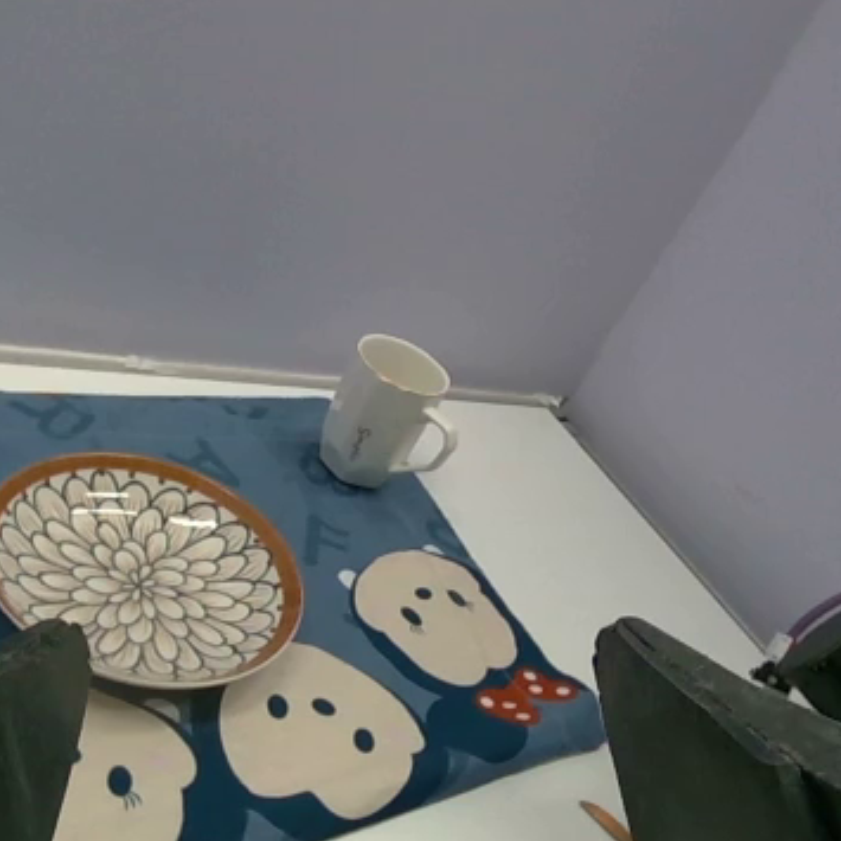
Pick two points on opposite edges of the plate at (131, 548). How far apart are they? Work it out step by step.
True span ≈ 20.3 cm
Edge pixels: (6, 483), (277, 653)
Span in pixels = √((277 − 6)² + (653 − 483)²) = 320 px
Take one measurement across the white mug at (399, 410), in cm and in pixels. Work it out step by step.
True span ≈ 12.3 cm
Edge pixels: (363, 487), (426, 354)
Span in pixels = √((426 − 363)² + (487 − 354)²) = 147 px
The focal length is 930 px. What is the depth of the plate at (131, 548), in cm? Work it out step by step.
Depth = focal length × true span ÷ span in pixels = 930 × 20.3 ÷ 320 = 59.0 cm
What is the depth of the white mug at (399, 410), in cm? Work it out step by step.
Depth = focal length × true span ÷ span in pixels = 930 × 12.3 ÷ 147 = 77.8 cm
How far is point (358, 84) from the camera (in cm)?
72.5
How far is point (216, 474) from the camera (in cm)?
72.4
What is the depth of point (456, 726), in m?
0.627
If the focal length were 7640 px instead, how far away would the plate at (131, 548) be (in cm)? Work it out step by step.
Depth = focal length × true span ÷ span in pixels = 7640 × 20.3 ÷ 320 = 484.7 cm
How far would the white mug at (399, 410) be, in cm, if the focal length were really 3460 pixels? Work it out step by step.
Depth = focal length × true span ÷ span in pixels = 3460 × 12.3 ÷ 147 = 289.5 cm
